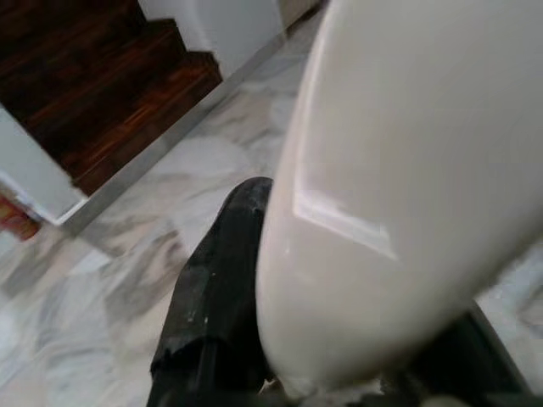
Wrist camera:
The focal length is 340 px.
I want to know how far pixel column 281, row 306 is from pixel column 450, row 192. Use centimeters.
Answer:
~3.5 centimeters
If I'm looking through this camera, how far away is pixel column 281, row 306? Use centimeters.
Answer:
~6.5 centimeters
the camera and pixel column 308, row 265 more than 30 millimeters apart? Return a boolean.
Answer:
true
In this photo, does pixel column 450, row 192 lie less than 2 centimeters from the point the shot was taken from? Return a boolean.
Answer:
false
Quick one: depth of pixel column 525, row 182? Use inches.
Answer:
~1.9 inches
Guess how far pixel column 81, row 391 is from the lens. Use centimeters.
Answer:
~88.7 centimeters
